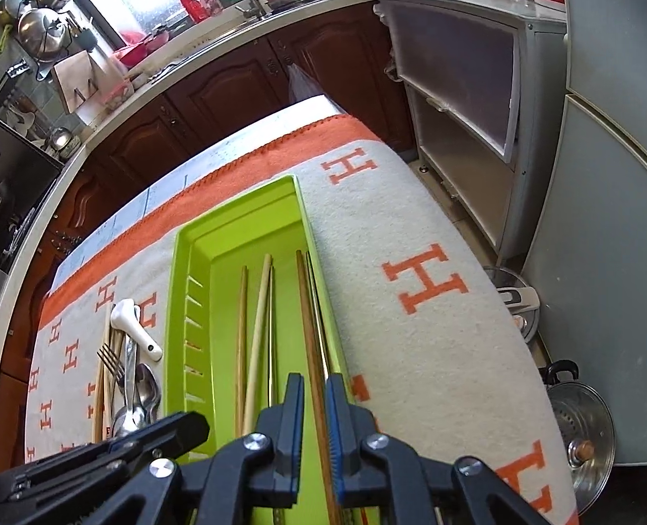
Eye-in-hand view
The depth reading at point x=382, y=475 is 6.5 centimeters.
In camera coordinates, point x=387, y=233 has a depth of 23.5 centimeters.
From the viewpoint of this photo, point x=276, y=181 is 24.3 centimeters away.
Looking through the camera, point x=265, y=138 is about 40.2 centimeters away.
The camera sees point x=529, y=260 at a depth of 63.5 centimeters.
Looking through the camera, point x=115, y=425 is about 19.4 centimeters away.
